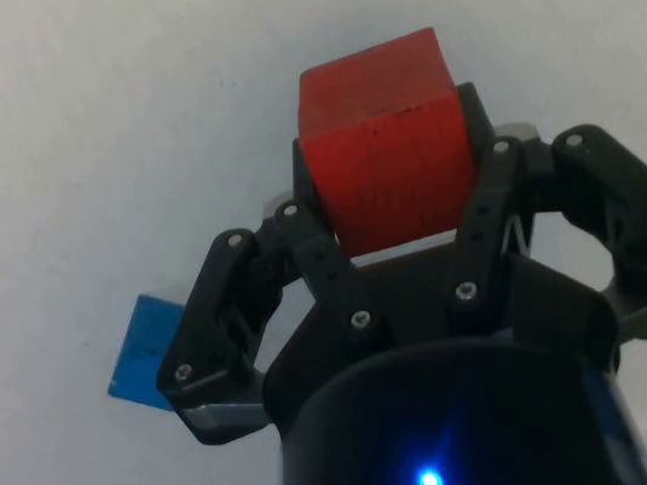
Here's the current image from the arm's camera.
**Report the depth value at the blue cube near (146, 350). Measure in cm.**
45.8

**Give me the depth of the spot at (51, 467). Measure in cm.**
61.0

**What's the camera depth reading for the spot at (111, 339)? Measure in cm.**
51.7

